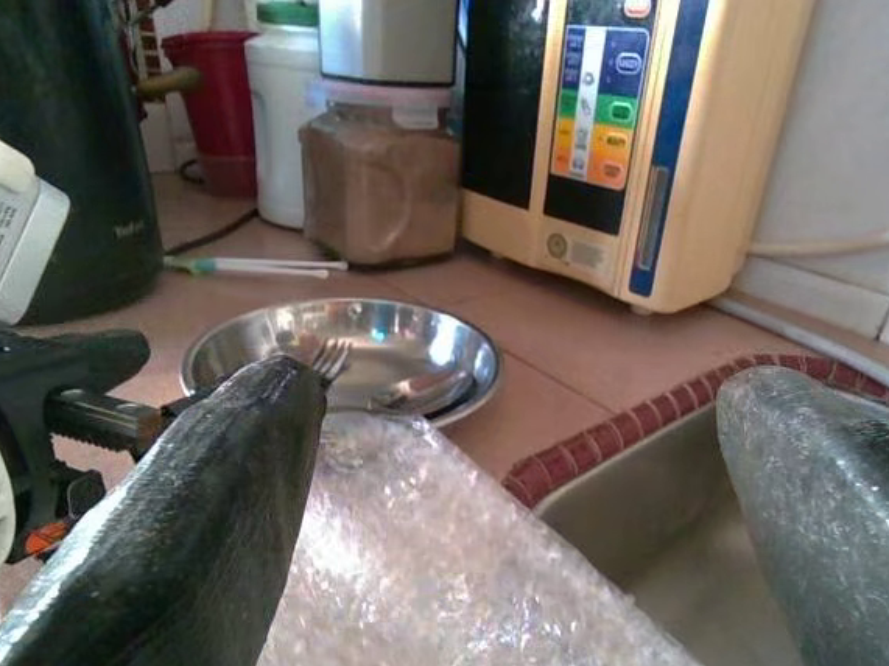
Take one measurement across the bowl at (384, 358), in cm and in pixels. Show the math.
True size ≈ 15.9 cm
Endpoints: (203, 335), (499, 374)
Size in the image = √((499 − 203)² + (374 − 335)²) = 299 px
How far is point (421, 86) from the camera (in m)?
0.508
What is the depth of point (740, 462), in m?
0.094
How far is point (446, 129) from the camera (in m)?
0.522
